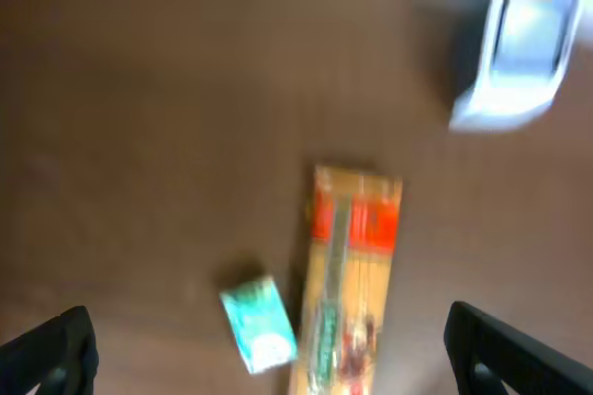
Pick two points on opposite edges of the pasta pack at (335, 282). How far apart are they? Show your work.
Real size ≈ 8.0 cm
Edges: (307, 279), (386, 289)
Size in pixels = √((386 - 307)² + (289 - 279)²) = 80 px
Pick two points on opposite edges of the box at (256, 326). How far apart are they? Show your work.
Real size ≈ 5.3 cm
Edges: (233, 335), (286, 316)
Size in pixels = √((286 - 233)² + (335 - 316)²) = 56 px
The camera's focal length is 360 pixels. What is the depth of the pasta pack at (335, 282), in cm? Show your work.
Distance = focal length × real size / size in pixels = 360 × 8.0 / 80 = 36.0 cm
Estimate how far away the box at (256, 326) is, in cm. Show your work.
Distance = focal length × real size / size in pixels = 360 × 5.3 / 56 = 34.1 cm
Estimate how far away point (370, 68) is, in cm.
38.8
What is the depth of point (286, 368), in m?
0.360
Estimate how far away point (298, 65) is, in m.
0.379
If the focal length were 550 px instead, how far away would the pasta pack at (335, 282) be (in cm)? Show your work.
Distance = focal length × real size / size in pixels = 550 × 8.0 / 80 = 55.0 cm
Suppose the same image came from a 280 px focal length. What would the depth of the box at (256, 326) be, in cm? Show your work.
Distance = focal length × real size / size in pixels = 280 × 5.3 / 56 = 26.5 cm
